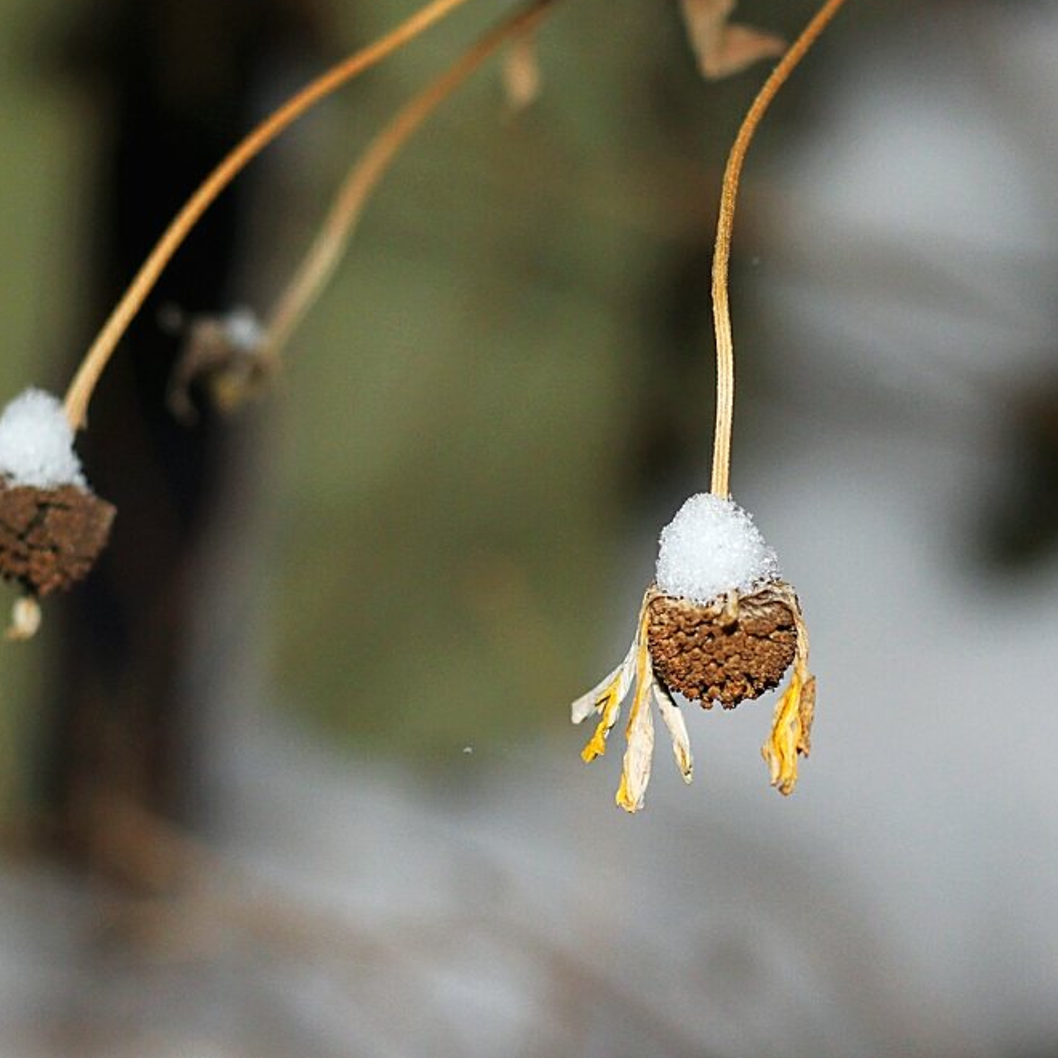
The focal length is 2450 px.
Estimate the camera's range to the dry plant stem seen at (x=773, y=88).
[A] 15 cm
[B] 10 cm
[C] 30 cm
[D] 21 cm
D
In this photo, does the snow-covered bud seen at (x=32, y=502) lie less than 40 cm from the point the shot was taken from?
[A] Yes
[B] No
A
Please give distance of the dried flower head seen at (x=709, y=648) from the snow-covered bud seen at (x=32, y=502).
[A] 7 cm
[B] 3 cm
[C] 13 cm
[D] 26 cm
A
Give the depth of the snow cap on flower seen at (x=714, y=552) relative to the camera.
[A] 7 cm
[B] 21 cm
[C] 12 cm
B
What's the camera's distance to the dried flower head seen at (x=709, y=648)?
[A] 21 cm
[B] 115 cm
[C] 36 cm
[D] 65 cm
A
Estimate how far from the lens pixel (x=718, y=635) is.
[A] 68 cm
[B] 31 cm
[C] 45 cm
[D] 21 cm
D
